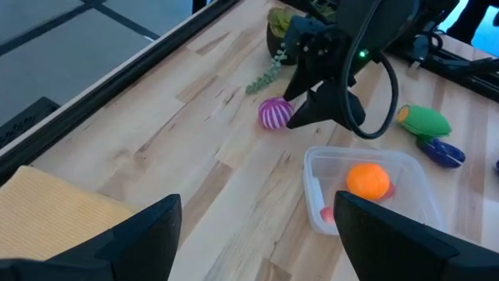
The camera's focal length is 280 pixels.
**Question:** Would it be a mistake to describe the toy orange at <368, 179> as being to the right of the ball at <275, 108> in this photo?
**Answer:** no

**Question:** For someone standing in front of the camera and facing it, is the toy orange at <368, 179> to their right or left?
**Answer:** left

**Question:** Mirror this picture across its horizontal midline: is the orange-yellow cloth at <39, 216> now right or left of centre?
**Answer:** left

